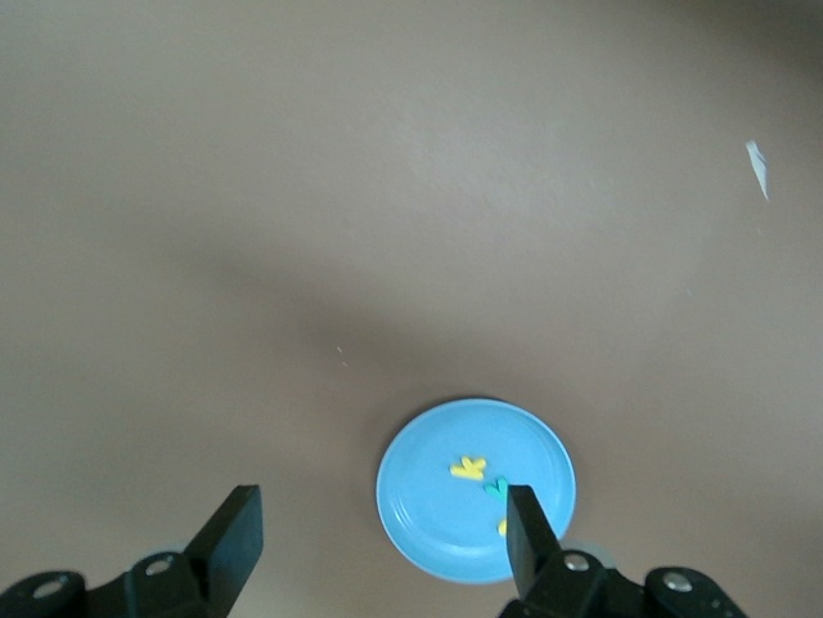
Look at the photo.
The blue plate at (425, 504): offset from the fingertips, in the hand frame?
1: 20 mm to the right, 164 mm up and 337 mm forward
2: 20 mm to the right, 164 mm down and 337 mm forward

2

